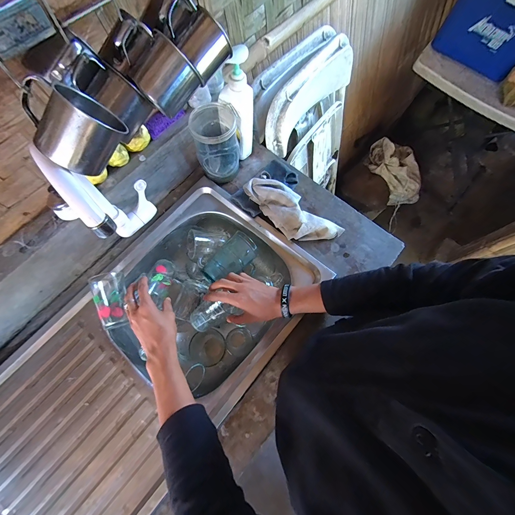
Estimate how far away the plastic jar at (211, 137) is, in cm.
60.0
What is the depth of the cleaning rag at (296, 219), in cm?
59.2
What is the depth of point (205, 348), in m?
0.564
